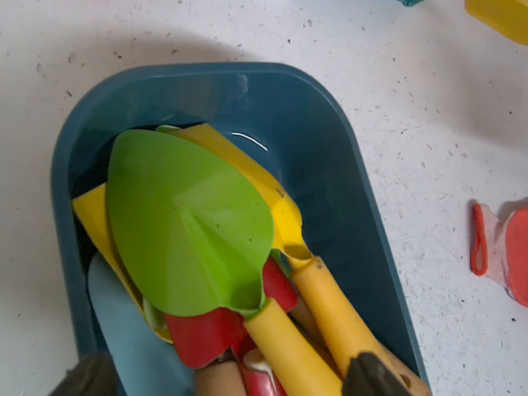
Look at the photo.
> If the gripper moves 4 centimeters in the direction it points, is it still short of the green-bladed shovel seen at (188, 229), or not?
yep
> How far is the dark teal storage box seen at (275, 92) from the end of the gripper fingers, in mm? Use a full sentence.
The separation between the fingertips and the dark teal storage box seen at (275, 92) measures 159 millimeters.
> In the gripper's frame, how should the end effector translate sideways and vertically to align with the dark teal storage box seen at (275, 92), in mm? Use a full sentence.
The alignment correction needed for the dark teal storage box seen at (275, 92) in the end effector's frame is 27 millimeters right and 30 millimeters up.
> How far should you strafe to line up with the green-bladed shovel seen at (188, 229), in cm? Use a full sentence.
Taken left-right from the claw, the green-bladed shovel seen at (188, 229) is located 1.9 centimeters left.
